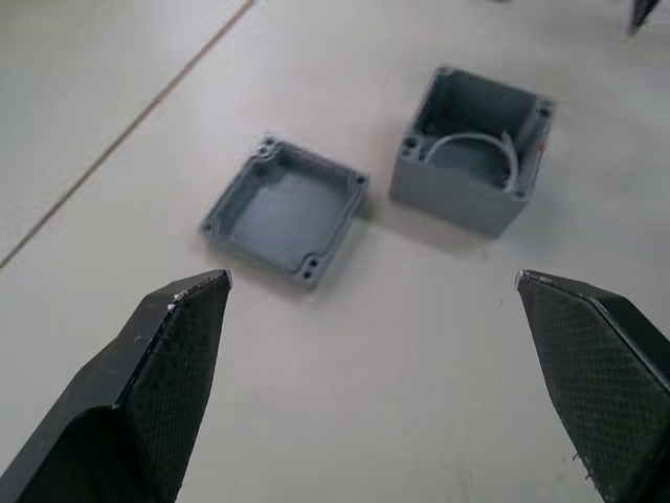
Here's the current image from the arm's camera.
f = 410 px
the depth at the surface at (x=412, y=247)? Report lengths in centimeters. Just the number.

23.9

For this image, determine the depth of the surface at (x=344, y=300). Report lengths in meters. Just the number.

0.225

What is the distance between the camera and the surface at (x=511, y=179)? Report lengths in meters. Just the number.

0.238

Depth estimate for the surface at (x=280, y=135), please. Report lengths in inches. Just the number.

10.7

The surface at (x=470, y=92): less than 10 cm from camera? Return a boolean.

false

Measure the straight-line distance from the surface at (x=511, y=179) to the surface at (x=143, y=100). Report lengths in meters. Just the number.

0.246

